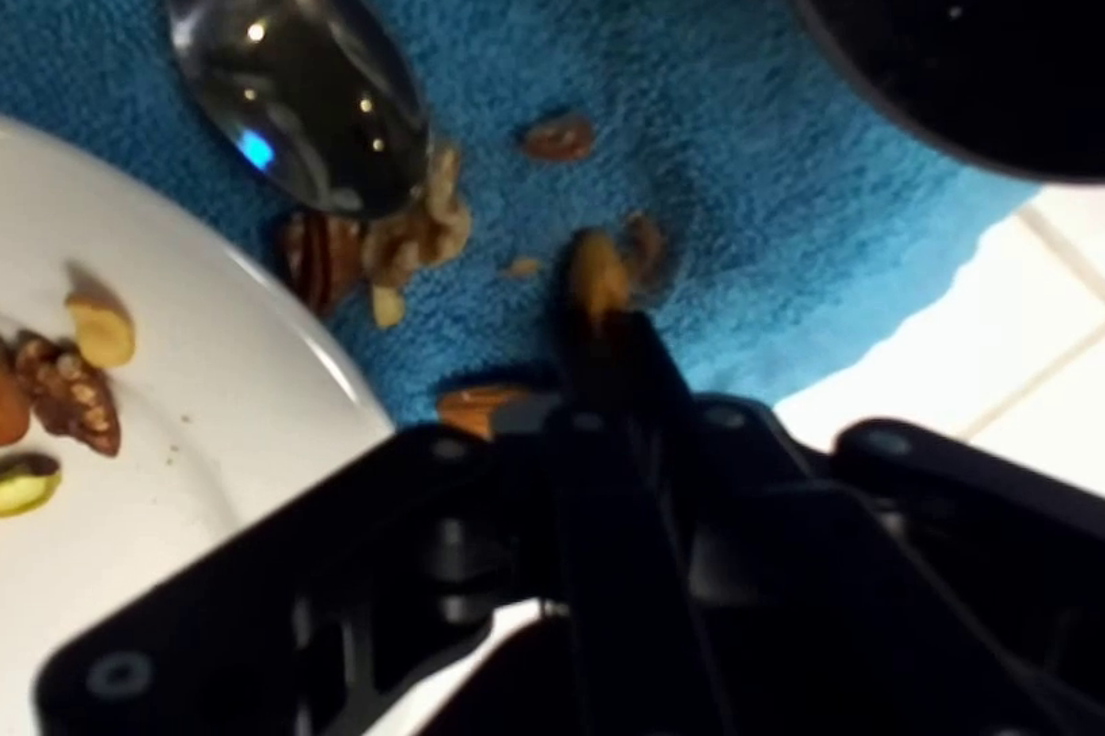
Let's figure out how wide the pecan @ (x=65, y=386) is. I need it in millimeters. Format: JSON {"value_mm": 18}
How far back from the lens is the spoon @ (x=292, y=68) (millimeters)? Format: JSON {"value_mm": 147}
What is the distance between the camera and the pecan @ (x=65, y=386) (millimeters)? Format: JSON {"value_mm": 162}
